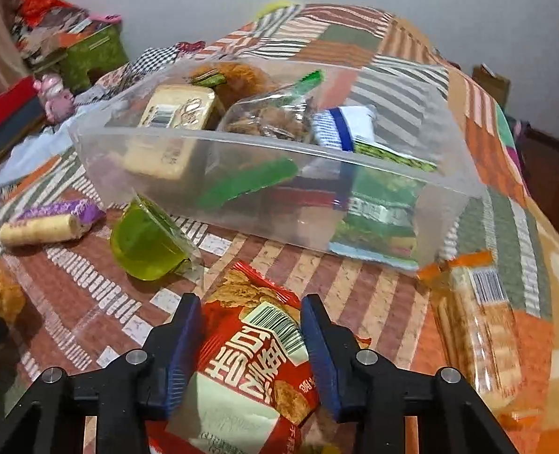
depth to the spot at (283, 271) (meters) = 0.163
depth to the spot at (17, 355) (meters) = 0.116
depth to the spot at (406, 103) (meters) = 0.239
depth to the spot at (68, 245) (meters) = 0.183
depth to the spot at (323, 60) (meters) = 0.367
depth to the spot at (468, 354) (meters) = 0.102
